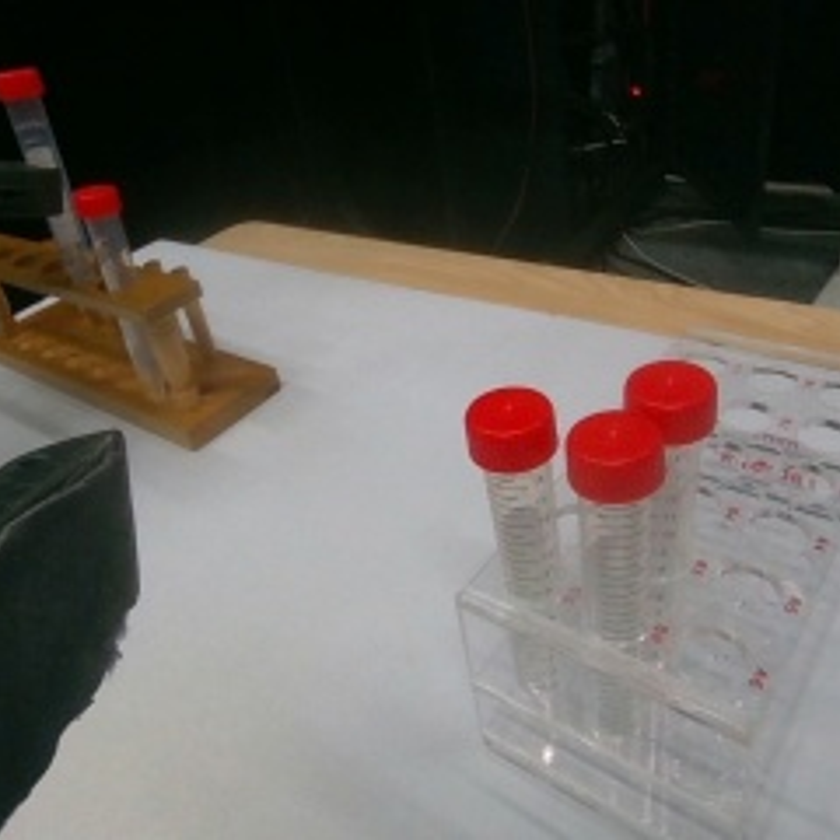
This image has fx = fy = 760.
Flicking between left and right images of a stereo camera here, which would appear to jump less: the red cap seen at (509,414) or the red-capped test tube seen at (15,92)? the red-capped test tube
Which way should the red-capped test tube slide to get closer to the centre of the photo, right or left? right
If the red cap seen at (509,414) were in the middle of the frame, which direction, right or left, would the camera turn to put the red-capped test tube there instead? left
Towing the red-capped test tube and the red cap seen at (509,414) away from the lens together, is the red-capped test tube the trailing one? no
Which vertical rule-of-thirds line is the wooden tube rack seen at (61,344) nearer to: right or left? left
